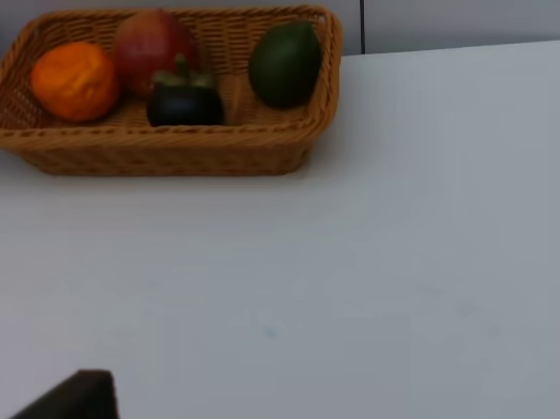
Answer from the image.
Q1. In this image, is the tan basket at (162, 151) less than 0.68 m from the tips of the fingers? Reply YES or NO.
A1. YES

